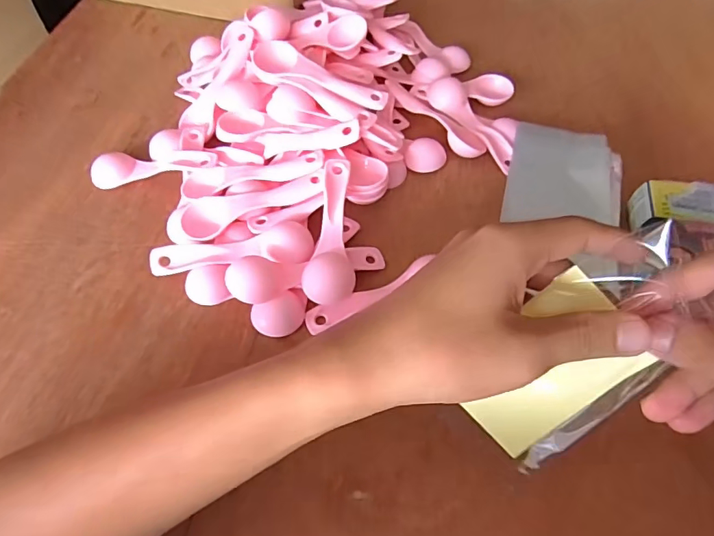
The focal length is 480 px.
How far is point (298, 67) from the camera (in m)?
0.368
